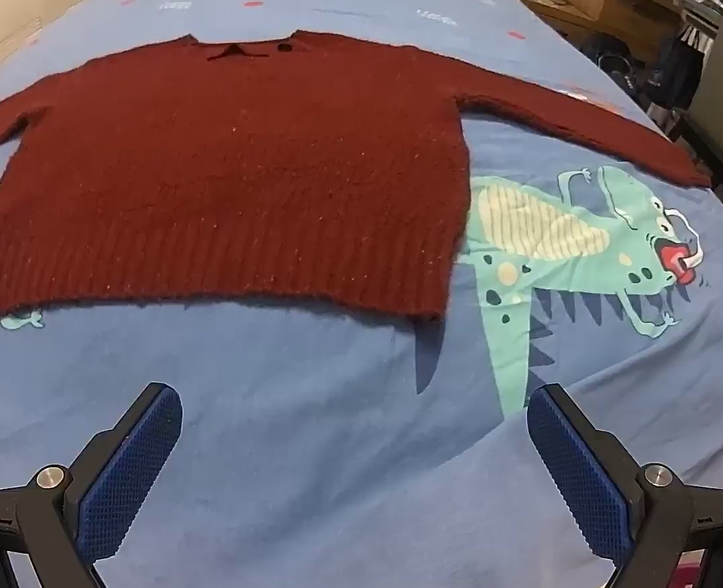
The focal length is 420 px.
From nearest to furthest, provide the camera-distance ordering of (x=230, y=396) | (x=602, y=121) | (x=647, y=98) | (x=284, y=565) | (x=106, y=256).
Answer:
(x=284, y=565) < (x=230, y=396) < (x=106, y=256) < (x=602, y=121) < (x=647, y=98)

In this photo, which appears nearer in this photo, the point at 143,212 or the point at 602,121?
the point at 143,212

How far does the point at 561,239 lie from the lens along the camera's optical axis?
33.5 centimetres

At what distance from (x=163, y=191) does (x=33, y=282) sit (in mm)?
134

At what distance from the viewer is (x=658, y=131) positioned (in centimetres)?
53.0

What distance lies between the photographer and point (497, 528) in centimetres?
19.5

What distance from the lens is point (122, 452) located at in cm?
7.4

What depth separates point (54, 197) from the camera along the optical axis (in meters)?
0.295

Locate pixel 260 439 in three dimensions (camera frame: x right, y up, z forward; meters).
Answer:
(-0.055, -0.080, 0.213)

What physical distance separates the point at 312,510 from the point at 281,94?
15.26 inches

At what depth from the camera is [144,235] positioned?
28.2 cm

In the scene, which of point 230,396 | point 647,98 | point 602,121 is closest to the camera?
point 230,396

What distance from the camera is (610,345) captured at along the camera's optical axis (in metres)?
0.282

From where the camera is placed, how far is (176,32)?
0.538 m

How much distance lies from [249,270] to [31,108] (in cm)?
42.0

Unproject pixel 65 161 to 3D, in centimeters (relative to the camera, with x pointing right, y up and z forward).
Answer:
(-29.7, 12.4, 32.1)

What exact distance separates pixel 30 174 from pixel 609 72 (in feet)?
6.723

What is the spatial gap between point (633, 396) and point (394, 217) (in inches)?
9.22

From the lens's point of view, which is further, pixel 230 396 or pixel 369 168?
pixel 369 168

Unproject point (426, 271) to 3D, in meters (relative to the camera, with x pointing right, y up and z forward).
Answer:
(0.046, 0.016, 0.293)

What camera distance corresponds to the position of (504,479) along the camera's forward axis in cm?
21.3

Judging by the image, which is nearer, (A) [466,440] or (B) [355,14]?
(A) [466,440]

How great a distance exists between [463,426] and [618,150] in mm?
421
